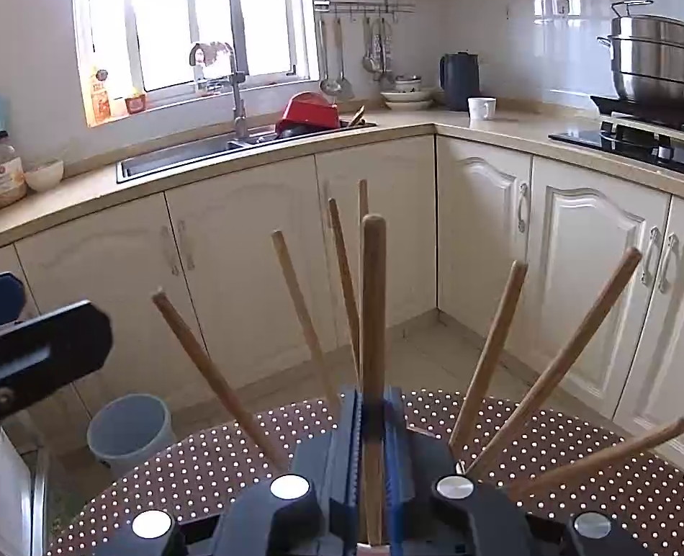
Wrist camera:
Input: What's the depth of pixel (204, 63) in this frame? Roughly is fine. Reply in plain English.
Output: The range from the camera to pixel (204, 63) is 1.28 meters.
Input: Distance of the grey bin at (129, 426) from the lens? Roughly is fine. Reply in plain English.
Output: The camera sees the grey bin at (129, 426) at a depth of 1.11 meters.
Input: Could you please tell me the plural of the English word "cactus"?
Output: Cacti or cactuses.
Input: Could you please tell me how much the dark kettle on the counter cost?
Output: The photo can't show its price.
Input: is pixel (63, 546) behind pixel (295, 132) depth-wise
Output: No
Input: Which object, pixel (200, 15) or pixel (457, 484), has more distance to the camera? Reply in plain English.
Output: Of pixel (200, 15) and pixel (457, 484), the more remote from the camera is pixel (200, 15).
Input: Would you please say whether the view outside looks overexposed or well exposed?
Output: It looks overexposed.
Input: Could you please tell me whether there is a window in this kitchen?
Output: Yes, there is.
